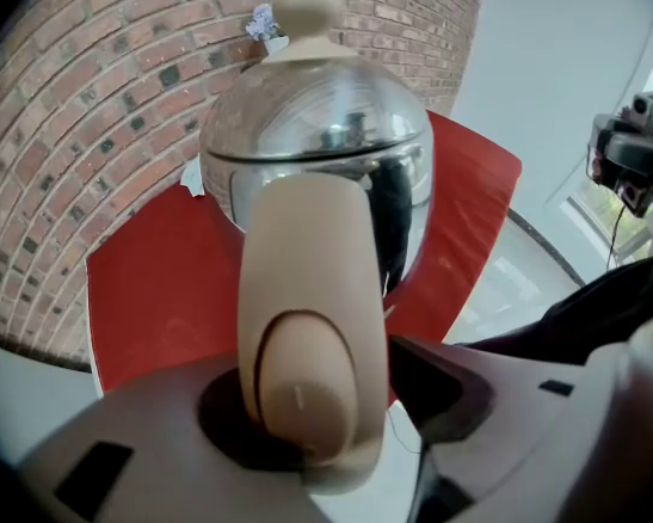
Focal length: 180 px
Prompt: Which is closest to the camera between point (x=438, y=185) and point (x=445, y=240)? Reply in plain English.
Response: Checking point (x=438, y=185) against point (x=445, y=240), the one with less depth is point (x=445, y=240).

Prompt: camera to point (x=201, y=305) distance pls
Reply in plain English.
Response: Looking through the camera, point (x=201, y=305) is about 23.3 cm away.

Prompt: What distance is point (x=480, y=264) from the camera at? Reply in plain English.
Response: The picture puts point (x=480, y=264) at a depth of 22.0 cm.

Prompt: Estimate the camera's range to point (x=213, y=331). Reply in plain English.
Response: The distance between the lens and point (x=213, y=331) is 21.7 cm.

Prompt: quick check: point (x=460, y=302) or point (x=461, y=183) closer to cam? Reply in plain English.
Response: Checking point (x=460, y=302) against point (x=461, y=183), the one with less depth is point (x=460, y=302).

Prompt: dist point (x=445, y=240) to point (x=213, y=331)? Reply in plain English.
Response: In the real scene, point (x=445, y=240) and point (x=213, y=331) are separated by 36.2 cm, point to point.

